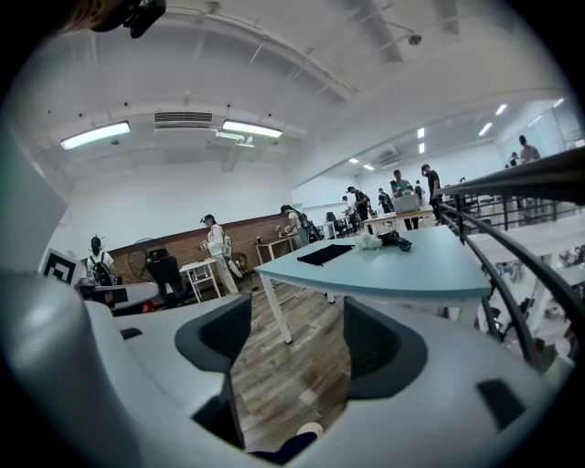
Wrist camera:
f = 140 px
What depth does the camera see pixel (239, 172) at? Somewhere near 343.1 cm.
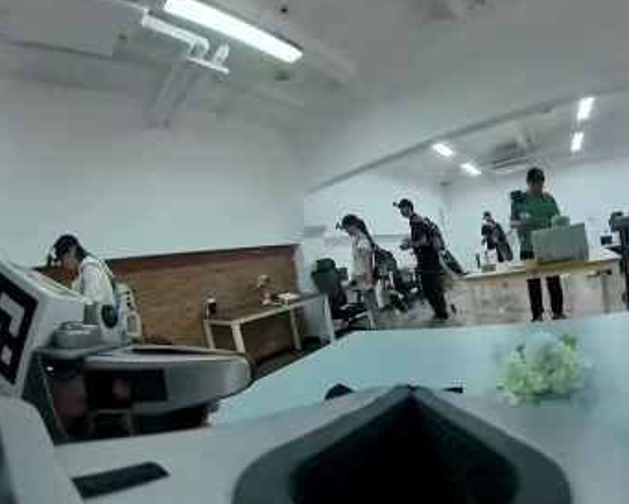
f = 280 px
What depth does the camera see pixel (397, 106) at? Somewhere near 274.6 cm.
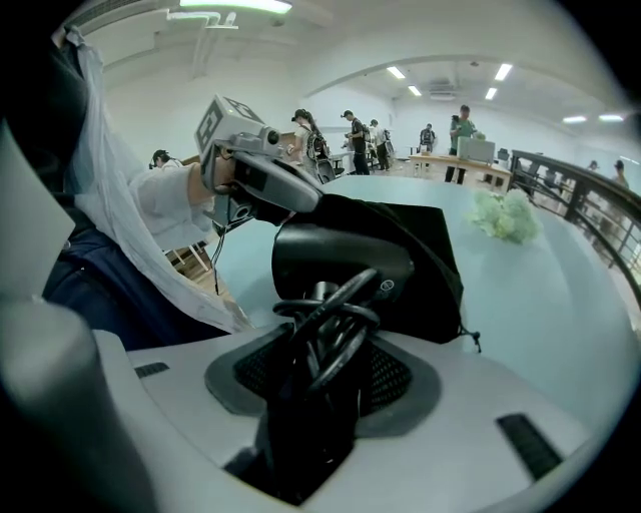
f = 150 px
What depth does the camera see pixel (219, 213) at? Somewhere near 17.9 cm.
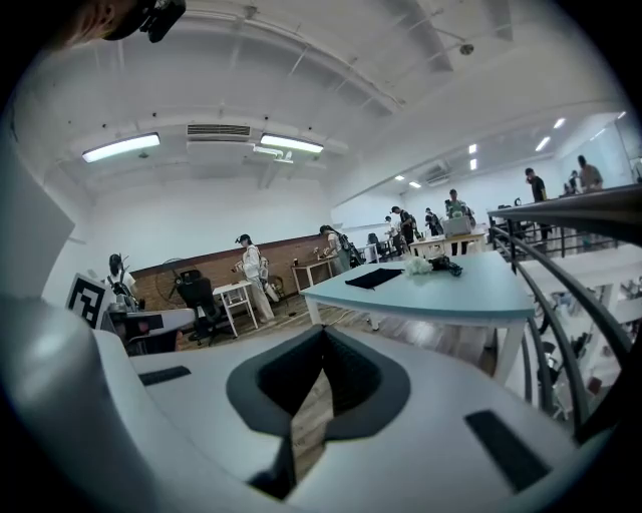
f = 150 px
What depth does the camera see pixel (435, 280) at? Somewhere near 63.7 cm.
